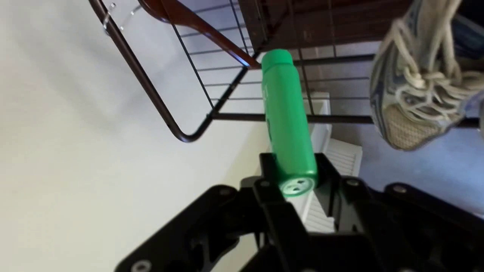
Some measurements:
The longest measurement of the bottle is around 96 mm.
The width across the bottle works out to 23 mm.
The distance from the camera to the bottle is 160 mm.
